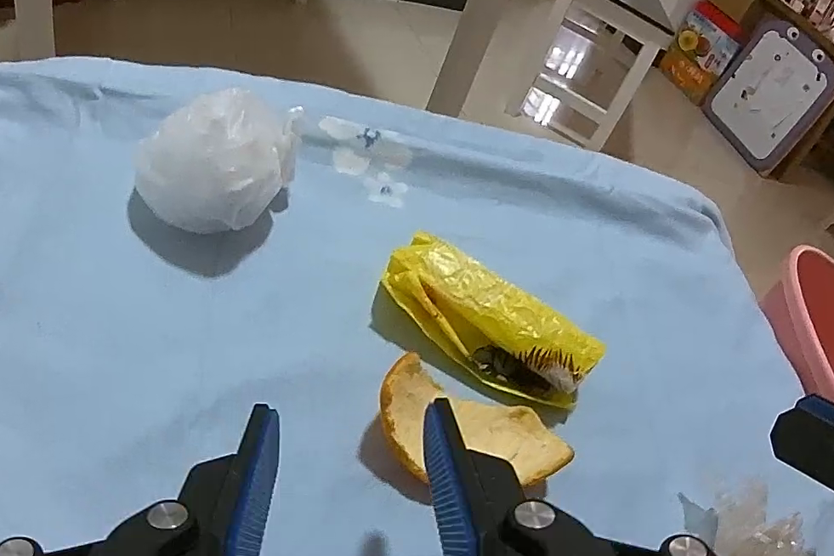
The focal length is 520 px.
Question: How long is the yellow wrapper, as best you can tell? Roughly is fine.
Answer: 3 in

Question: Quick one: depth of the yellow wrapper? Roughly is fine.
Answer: 7 in

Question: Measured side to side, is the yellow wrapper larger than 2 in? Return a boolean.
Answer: False

